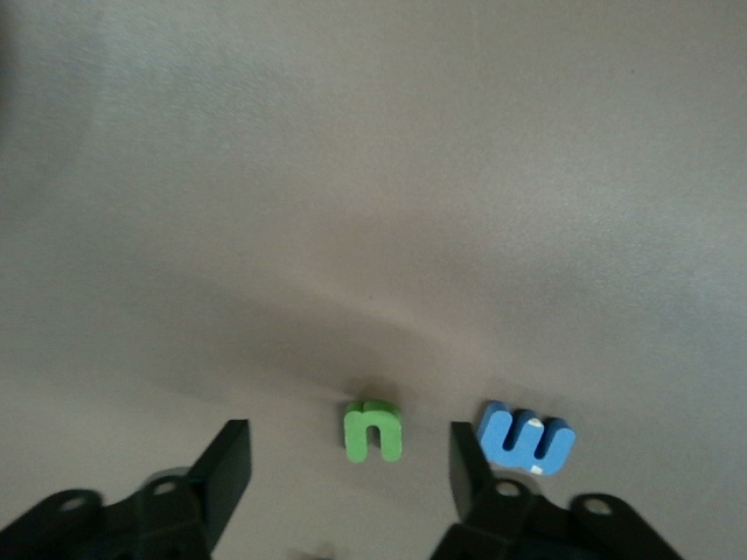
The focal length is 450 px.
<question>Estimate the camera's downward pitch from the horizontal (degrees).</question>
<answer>76 deg</answer>
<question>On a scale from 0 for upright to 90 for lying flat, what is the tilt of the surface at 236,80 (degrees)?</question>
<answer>90 deg</answer>
